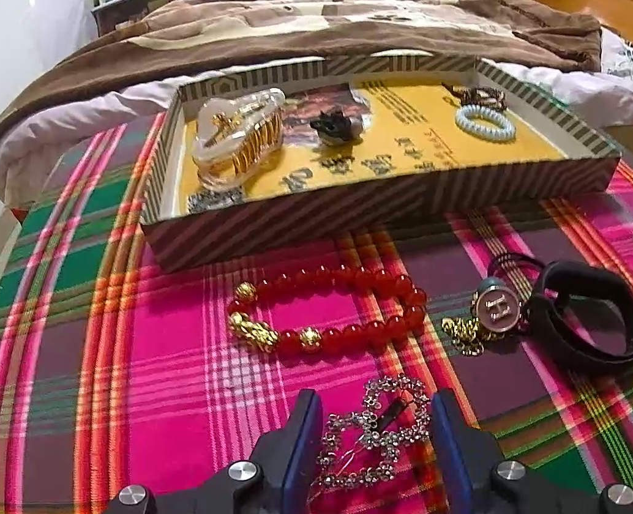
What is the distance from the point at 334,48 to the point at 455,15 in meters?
0.888

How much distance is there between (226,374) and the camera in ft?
0.491

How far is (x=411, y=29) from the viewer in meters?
0.845

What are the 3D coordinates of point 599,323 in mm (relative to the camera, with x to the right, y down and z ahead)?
(143, 31, 149)

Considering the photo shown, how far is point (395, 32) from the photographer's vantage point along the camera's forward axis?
80.6cm

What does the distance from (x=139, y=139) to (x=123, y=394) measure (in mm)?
267

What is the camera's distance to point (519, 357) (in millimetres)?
143

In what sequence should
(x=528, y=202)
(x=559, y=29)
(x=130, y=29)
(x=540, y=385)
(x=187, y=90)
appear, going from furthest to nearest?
(x=559, y=29)
(x=130, y=29)
(x=187, y=90)
(x=528, y=202)
(x=540, y=385)

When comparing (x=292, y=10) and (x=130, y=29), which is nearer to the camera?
(x=130, y=29)

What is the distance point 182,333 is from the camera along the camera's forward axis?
0.544 ft

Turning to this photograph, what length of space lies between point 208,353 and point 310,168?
0.463 ft

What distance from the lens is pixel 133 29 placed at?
0.838 metres

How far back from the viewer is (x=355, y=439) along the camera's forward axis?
0.383 ft

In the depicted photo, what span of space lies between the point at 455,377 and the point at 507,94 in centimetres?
32.4

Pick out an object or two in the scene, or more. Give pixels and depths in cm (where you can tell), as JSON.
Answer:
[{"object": "rhinestone heart hair clip", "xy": [377, 436], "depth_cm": 11.5}, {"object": "striped tray", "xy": [383, 202], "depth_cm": 19.5}, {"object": "red bead bracelet", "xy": [334, 306]}, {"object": "black band", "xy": [591, 325]}, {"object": "gold chain", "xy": [466, 337]}, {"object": "blue spiral tie", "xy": [484, 120]}]

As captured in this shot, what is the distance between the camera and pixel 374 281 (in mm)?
174

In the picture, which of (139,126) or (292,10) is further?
(292,10)

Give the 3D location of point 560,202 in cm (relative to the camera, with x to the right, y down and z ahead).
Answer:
(16.7, -4.3, 22.1)
